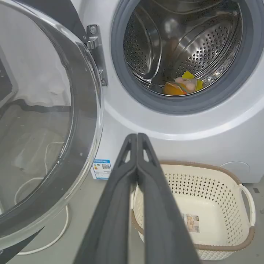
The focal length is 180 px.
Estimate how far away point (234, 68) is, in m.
0.443
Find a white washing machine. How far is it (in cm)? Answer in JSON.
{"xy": [217, 121], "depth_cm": 50.6}
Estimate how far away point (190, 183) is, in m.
0.609
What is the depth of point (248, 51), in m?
0.396
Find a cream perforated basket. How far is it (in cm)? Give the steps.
Location: (235, 205)
Endpoints: (199, 164), (235, 251)
Size in the image = sqrt((235 - 199)^2 + (251 - 164)^2) = 94 px
Physical size: about 24.6 cm
Depth = focal length * physical size / size in the image = 180 * 24.6 / 94 = 47.1 cm
